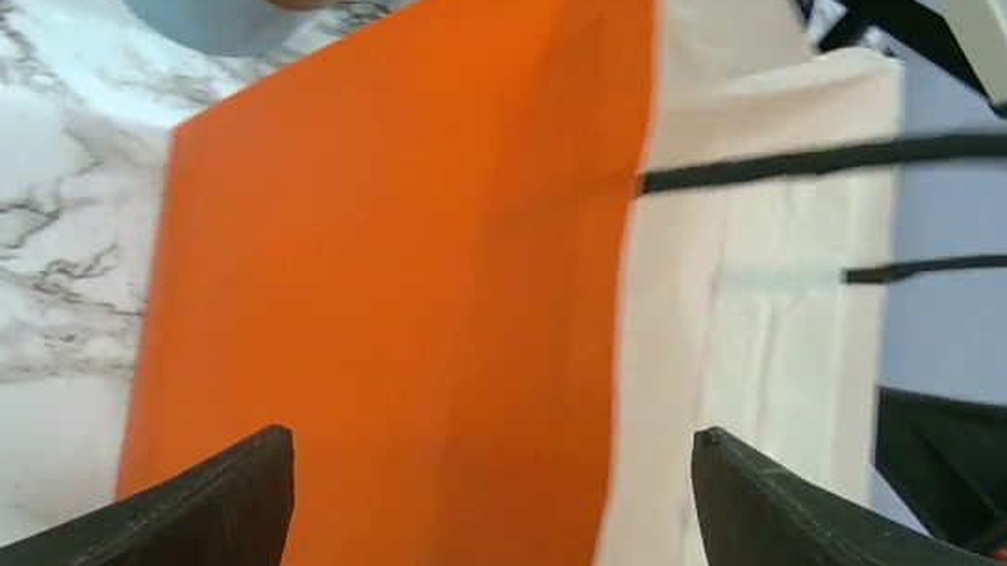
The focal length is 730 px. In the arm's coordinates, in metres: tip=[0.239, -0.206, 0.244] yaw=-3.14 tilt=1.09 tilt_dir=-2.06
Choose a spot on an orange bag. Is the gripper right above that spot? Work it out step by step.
Orange bag: at (384, 271)
Spot straight below the gripper: (279, 419)
Error right in the image ≈ 0.012 m
Error up in the image ≈ 0.044 m
Image right, in the arm's axes = (cos(yaw), sin(yaw)) = (cos(-3.14), sin(-3.14)) = (-1.000, -0.002)
Image up, in the arm's axes = (-sin(yaw), cos(yaw)) = (0.002, -1.000)
Move = error right × image right + error up × image up = 0.012 × (-1.000, -0.002) + 0.044 × (0.002, -1.000) = (-0.012, -0.044) m
New position = tip + move = (0.239, -0.206) + (-0.012, -0.044) = (0.227, -0.250) m
Distance to move = √((-0.012)² + (-0.044)²) = 0.046 m
Lined up (within 0.02 m)? 0.046 ≥ 0.02, so no
